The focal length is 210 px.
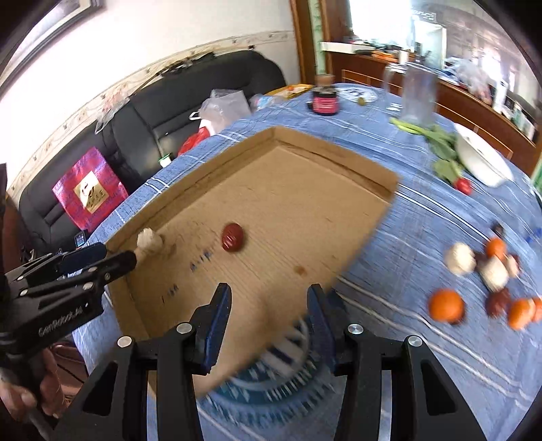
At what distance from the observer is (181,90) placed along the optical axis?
0.820 m

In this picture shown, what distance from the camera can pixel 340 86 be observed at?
0.476 meters

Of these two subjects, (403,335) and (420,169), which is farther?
(420,169)

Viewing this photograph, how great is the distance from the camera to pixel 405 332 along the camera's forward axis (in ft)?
0.442

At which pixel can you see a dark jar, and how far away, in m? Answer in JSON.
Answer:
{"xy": [325, 100], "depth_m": 0.346}

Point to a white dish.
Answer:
(480, 159)

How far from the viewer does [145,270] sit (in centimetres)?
20.9

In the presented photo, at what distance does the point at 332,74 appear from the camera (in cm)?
94.1

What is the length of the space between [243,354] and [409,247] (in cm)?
18.9

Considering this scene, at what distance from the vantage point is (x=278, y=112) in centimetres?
38.4

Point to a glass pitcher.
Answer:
[418,98]

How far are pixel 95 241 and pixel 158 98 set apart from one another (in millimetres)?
933

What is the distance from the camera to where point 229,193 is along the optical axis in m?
0.260

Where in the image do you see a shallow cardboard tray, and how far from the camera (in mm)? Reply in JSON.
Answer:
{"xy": [325, 142], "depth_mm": 241}

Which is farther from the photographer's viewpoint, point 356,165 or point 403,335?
point 356,165

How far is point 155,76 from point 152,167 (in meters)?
0.570

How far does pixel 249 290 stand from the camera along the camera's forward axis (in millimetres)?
180

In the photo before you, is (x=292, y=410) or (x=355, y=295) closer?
(x=292, y=410)

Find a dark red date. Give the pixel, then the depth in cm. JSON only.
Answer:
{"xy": [232, 236], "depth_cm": 19.5}

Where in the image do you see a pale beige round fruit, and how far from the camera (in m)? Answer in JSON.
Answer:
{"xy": [148, 240], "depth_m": 0.208}

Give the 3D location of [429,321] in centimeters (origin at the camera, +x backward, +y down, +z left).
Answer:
(-13.3, 7.9, -14.6)

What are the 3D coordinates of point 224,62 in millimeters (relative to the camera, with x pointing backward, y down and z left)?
(-858, -968, 246)

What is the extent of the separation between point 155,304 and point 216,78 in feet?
3.807
